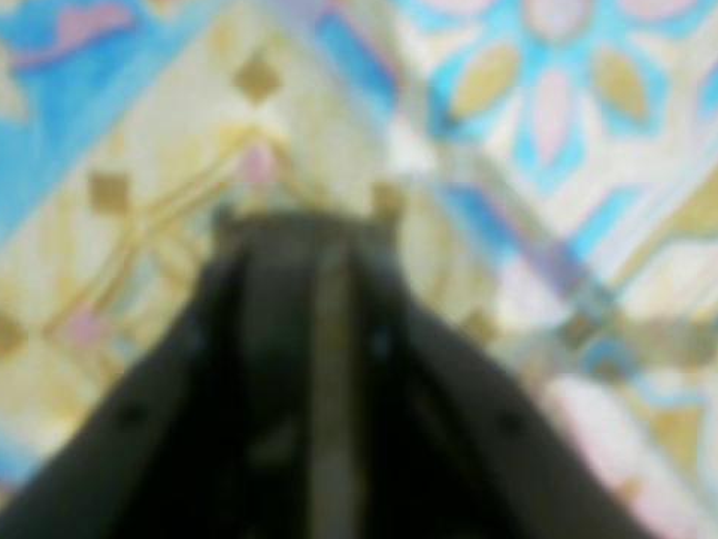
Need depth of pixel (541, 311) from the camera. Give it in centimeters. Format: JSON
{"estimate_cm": 17.6}
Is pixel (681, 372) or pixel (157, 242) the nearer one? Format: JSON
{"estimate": "pixel (157, 242)"}
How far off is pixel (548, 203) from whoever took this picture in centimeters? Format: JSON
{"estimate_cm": 17.1}
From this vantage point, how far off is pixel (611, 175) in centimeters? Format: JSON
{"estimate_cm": 17.3}
